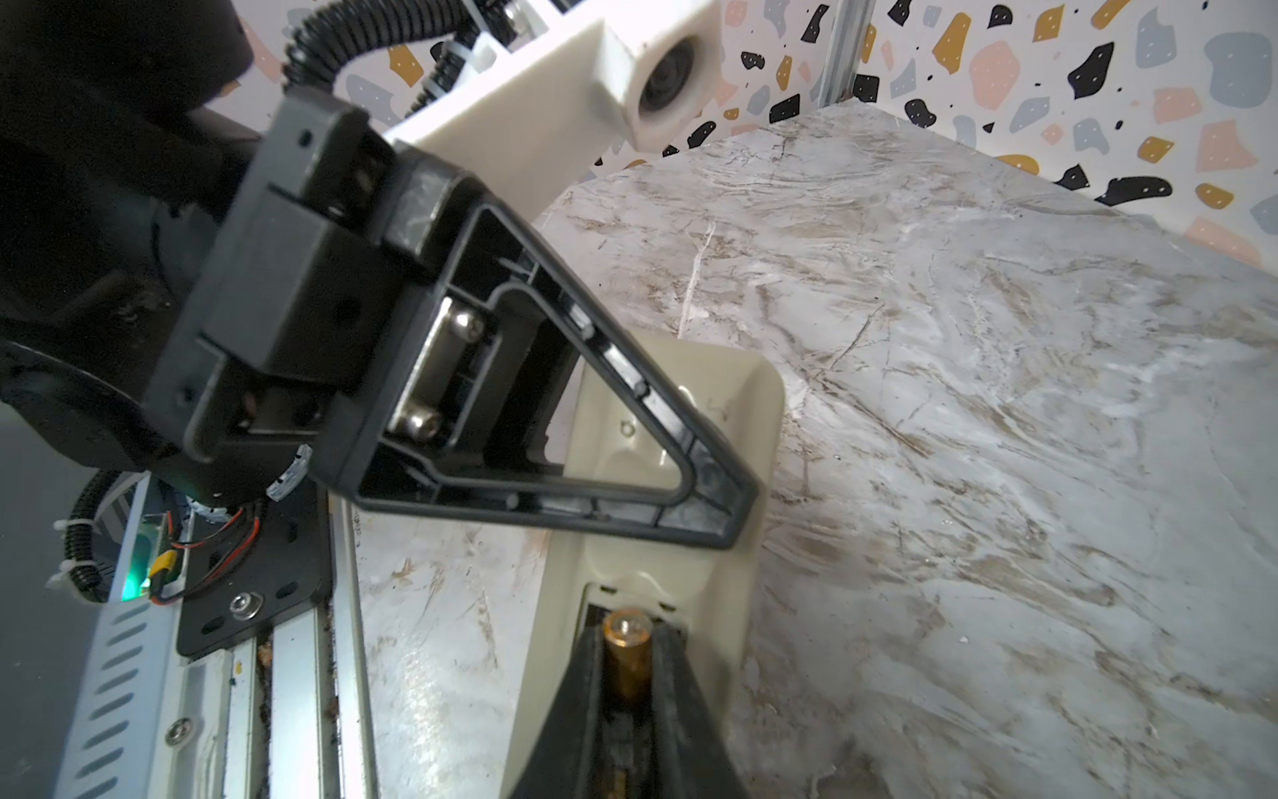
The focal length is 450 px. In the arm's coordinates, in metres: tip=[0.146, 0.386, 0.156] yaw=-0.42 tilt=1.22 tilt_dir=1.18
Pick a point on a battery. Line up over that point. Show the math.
Battery: at (626, 653)
Spot straight below the gripper: (623, 651)
Offset right in the image ≈ 0.002 m
Offset up in the image ≈ -0.004 m
Image right, in the arm's axes = (cos(yaw), sin(yaw)) = (cos(-0.42), sin(-0.42)) = (0.913, -0.408)
Image up, in the arm's axes = (-sin(yaw), cos(yaw)) = (0.408, 0.913)
Move = offset right · image right + offset up · image up = 0.002 · (0.913, -0.408) + (-0.004) · (0.408, 0.913) = (0.000, -0.004) m
New position = tip + move = (0.146, 0.386) + (0.000, -0.004) = (0.146, 0.382) m
Length of the move = √(0.000² + (-0.004)²) = 0.004 m
Lined up already (within 0.02 m)? 0.004 < 0.02, so yes
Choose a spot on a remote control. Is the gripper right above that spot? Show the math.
Remote control: at (743, 387)
Spot straight below the gripper: (623, 651)
Offset right in the image ≈ 0.029 m
Offset up in the image ≈ 0.043 m
Image right, in the arm's axes = (cos(yaw), sin(yaw)) = (cos(-0.42), sin(-0.42)) = (0.913, -0.408)
Image up, in the arm's axes = (-sin(yaw), cos(yaw)) = (0.408, 0.913)
Move = offset right · image right + offset up · image up = 0.029 · (0.913, -0.408) + 0.043 · (0.408, 0.913) = (0.044, 0.027) m
New position = tip + move = (0.146, 0.386) + (0.044, 0.027) = (0.190, 0.413) m
Length of the move = √(0.044² + 0.027²) = 0.052 m
Lined up (within 0.02 m)? 0.052 ≥ 0.02, so no
